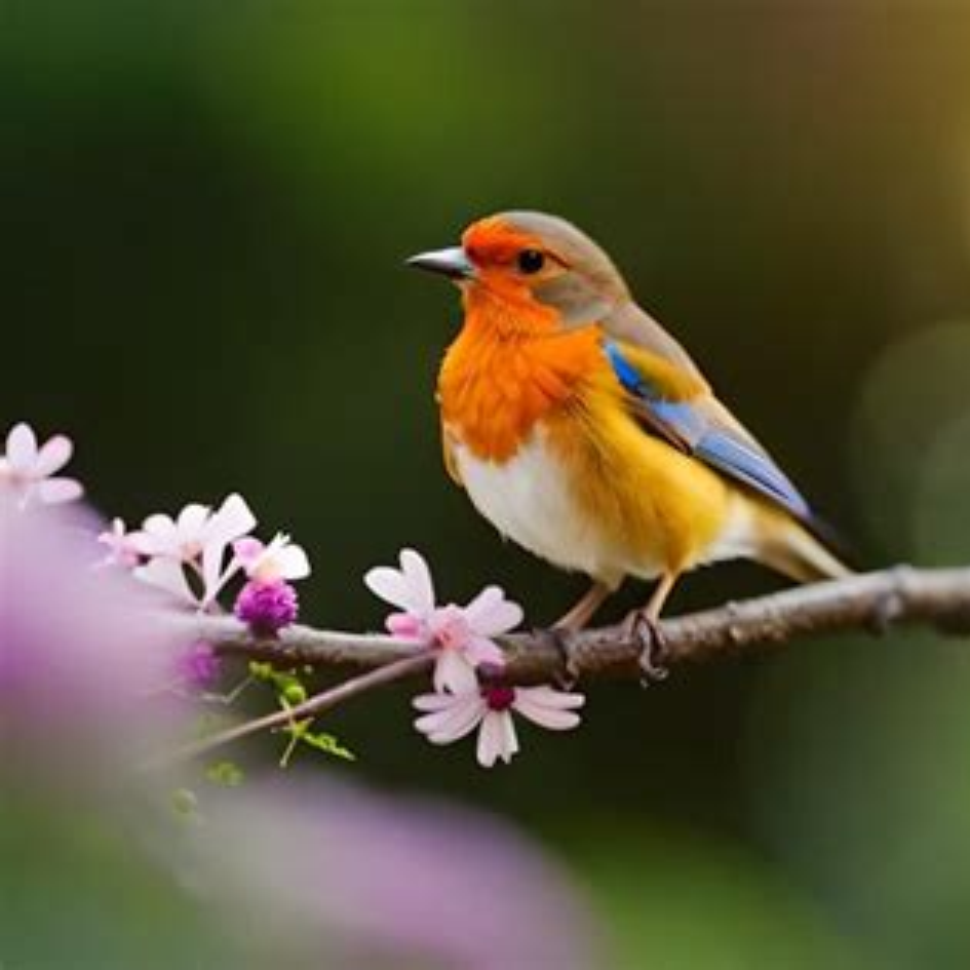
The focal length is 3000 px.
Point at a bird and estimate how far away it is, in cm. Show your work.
Position in the image: (598, 429)
Opposite edges: (444, 250), (789, 577)
Span in pixels = sqrt((789 - 444)^2 + (577 - 250)^2) = 475 px
Physical span ≈ 10.8 cm
Distance = focal length * physical span / span in pixels = 3000 * 10.8 / 475 = 68.2 cm
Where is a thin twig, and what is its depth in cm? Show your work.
Position in the image: (303, 706)
Opposite edges: (149, 765), (432, 657)
Span in pixels = sqrt((432 - 149)^2 + (765 - 657)^2) = 303 px
Physical span ≈ 5.4 cm
Distance = focal length * physical span / span in pixels = 3000 * 5.4 / 303 = 53.5 cm
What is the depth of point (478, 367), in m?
0.670
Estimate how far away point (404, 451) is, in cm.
84.4
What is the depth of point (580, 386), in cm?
68.9
